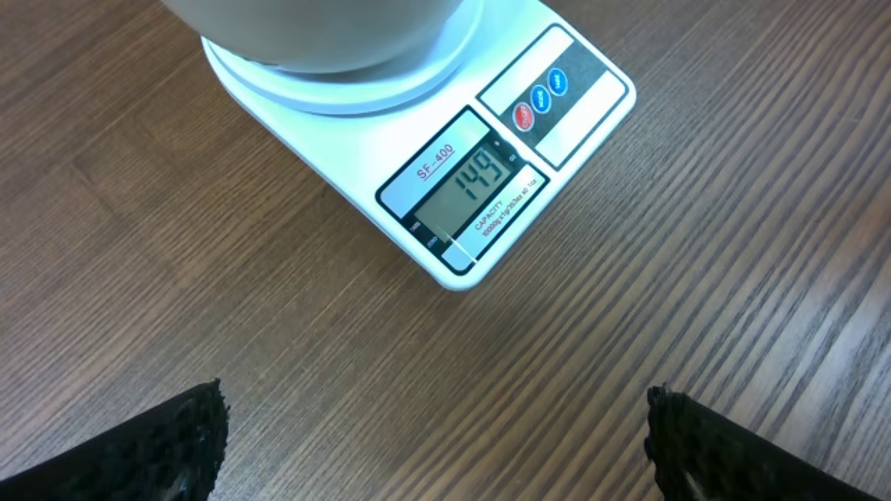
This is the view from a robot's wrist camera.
**Question:** How far left or right of the fingertips is the display at column 481, row 174? In centimetres, please.
**Answer:** right 1.6 cm

**Question:** how far is the scale at column 450, row 134 off the gripper centerline, left or right? In centimetres, please.
**Answer:** right 0.2 cm

**Question:** how far forward along the gripper's axis is the display at column 481, row 174 relative to the finger tips
(a) 13.9 cm (b) 7.8 cm
**Answer:** (a)

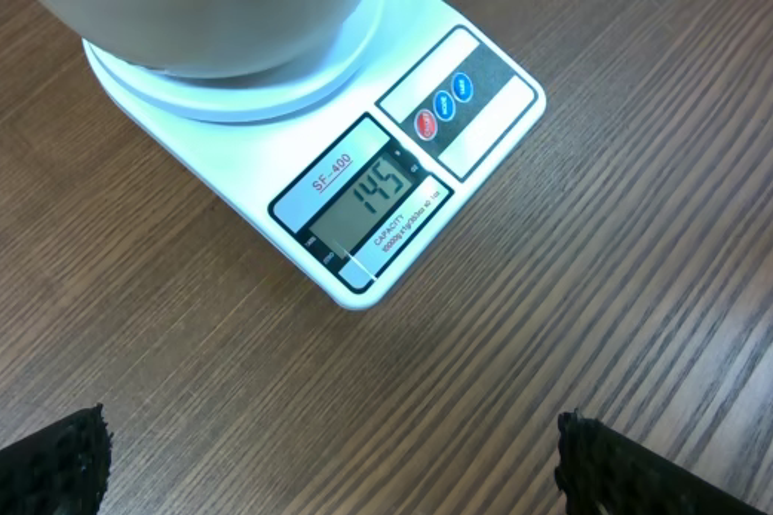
**Question:** How far left or right of the fingertips is the display at column 380, row 186? In centimetres, please.
**Answer:** right 1.6 cm

**Question:** how far is the scale at column 347, row 143 off the gripper centerline, left or right? In centimetres, please.
**Answer:** right 0.2 cm

**Question:** how far forward along the gripper's axis is the display at column 380, row 186 relative to the finger tips
(a) 65.9 cm (b) 30.3 cm (c) 13.9 cm
**Answer:** (c)

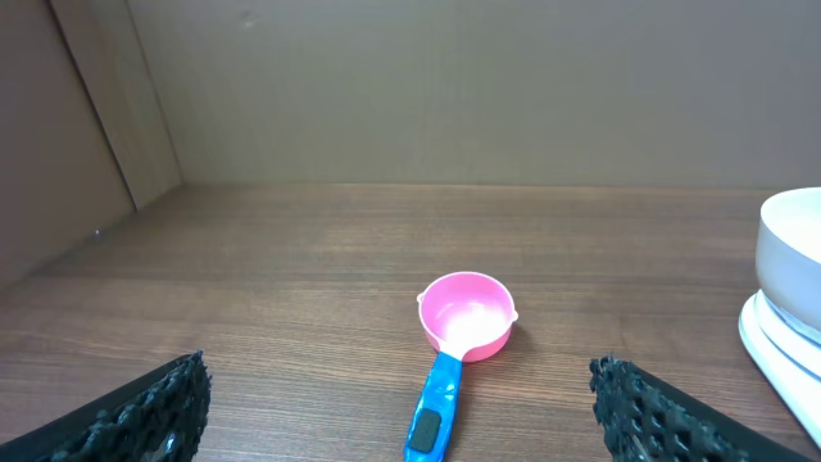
**Question:** How far left or right of the fingertips is the white bowl at column 788, row 252?
(a) left 23.6 cm (b) right 23.6 cm
**Answer:** (b)

**Question:** how far is the white scale at column 785, row 350 off the gripper centerline, left or right?
(a) right 25.1 cm (b) left 25.1 cm
**Answer:** (a)

**Question:** how far forward along the gripper's axis is the pink scoop at column 468, row 315 relative to the finger tips
(a) 39.6 cm (b) 21.3 cm
**Answer:** (b)

